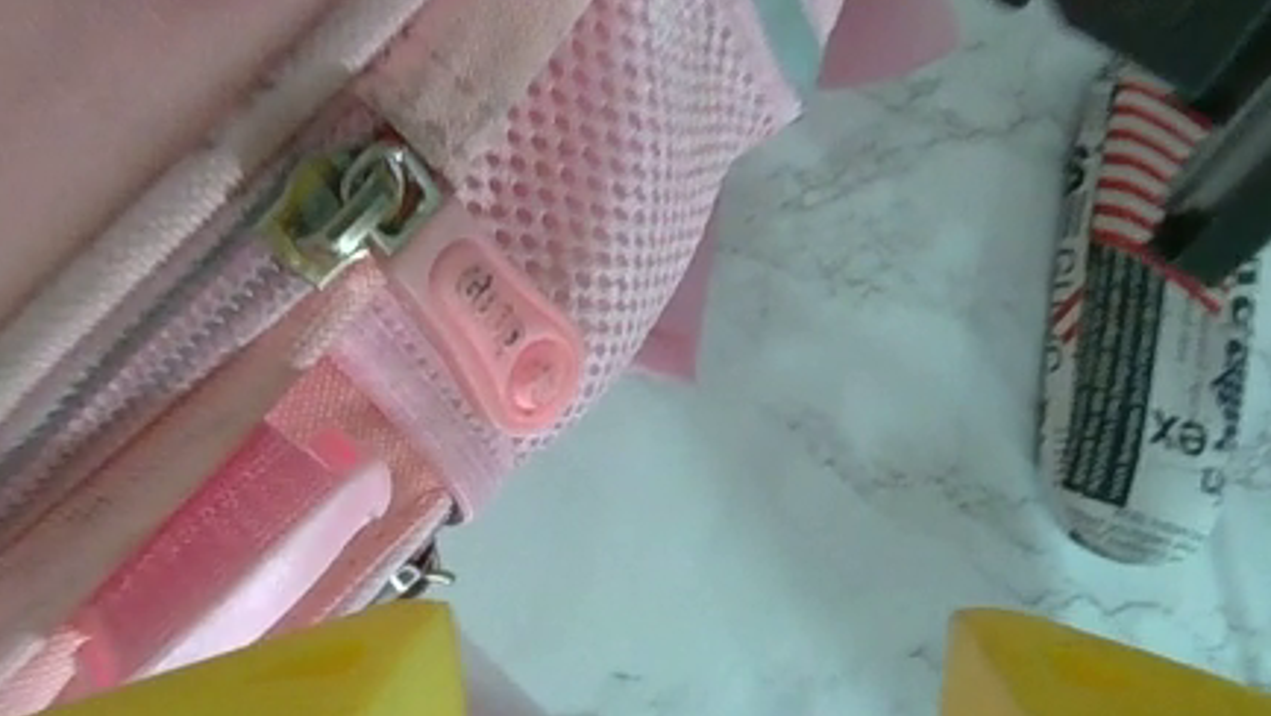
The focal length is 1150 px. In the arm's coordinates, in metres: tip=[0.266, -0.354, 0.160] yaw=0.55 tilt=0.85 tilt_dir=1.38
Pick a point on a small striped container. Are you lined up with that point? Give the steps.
Small striped container: at (1137, 374)
Spot straight below the gripper: (227, 508)
Offset right in the image: about 0.238 m
Offset up in the image: about 0.028 m
Image right, in the arm's axes = (cos(yaw), sin(yaw)) = (cos(0.55), sin(0.55)) = (0.853, 0.523)
Image up, in the arm's axes = (-sin(yaw), cos(yaw)) = (-0.523, 0.853)
Move = offset right * image right + offset up * image up = 0.238 * (0.853, 0.523) + 0.028 * (-0.523, 0.853) = (0.188, 0.148) m
New position = tip + move = (0.266, -0.354) + (0.188, 0.148) = (0.454, -0.206) m
Length of the move = sqrt(0.188^2 + 0.148^2) = 0.239 m
Lined up (within 0.02 m)? 0.239 >= 0.02, so no
